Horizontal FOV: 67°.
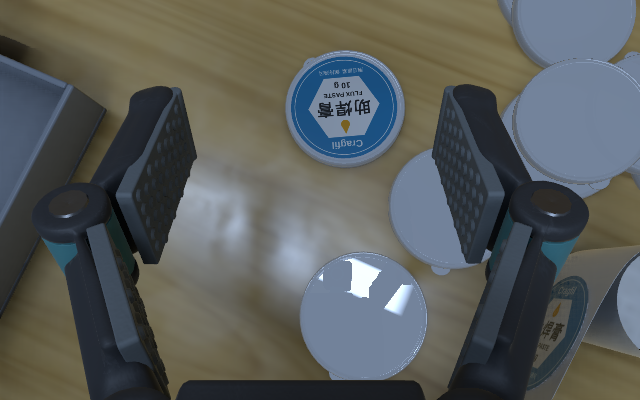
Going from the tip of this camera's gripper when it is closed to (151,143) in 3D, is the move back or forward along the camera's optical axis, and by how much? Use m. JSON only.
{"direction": "back", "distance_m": 0.020}

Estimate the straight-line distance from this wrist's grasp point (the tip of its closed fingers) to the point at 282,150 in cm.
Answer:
8.6

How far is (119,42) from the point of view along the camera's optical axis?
23.1 cm

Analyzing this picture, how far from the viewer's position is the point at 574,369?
20.1 cm

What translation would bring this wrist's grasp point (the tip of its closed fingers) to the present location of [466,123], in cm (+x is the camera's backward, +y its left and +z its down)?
(1.6, -3.8, -0.2)

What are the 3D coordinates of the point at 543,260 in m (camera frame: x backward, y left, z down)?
(-0.096, -0.044, 0.012)

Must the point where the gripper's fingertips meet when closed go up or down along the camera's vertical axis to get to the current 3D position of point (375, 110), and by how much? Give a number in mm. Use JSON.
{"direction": "up", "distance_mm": 23}

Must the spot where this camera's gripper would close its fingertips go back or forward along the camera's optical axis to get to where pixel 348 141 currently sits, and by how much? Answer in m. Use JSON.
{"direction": "forward", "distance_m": 0.078}

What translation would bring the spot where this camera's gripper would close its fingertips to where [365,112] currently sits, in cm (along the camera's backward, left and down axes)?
(-8.0, -2.2, -2.2)

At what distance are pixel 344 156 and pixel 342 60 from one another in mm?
45

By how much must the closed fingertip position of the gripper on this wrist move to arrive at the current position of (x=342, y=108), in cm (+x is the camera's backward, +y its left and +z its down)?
(-8.0, -1.2, -2.4)

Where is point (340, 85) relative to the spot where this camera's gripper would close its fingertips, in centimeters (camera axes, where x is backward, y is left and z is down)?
(-8.2, -1.1, -3.5)

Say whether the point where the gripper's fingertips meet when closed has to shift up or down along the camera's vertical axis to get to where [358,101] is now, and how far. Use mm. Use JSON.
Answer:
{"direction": "up", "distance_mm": 27}

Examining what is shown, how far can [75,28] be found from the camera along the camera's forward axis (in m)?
0.23

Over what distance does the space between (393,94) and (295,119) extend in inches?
1.78

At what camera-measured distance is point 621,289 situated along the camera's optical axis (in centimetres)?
15.5

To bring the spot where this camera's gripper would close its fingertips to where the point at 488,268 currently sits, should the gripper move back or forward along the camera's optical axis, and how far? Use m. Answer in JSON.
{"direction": "back", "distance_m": 0.022}

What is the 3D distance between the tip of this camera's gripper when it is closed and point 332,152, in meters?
0.08

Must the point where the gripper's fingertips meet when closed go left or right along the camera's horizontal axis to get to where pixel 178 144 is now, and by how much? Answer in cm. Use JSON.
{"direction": "left", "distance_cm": 3.7}

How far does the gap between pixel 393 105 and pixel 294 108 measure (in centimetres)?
4.4
